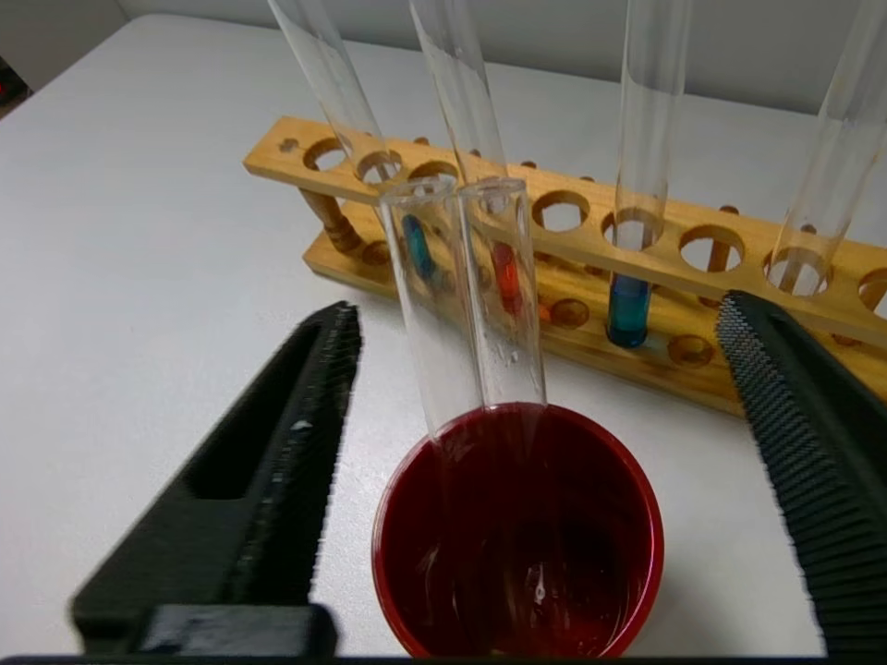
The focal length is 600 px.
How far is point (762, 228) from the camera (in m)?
0.214
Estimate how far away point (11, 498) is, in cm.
29.8
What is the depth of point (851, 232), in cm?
31.3
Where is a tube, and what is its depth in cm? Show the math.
Position in the image: (840, 164)
Edge pixels: (818, 124), (880, 151)
Apparent size = √((880 - 818)² + (151 - 124)²) = 68 px
True size ≈ 1.8 cm
Depth = focal length · true size / apparent size = 600 · 1.8 / 68 = 15.9 cm
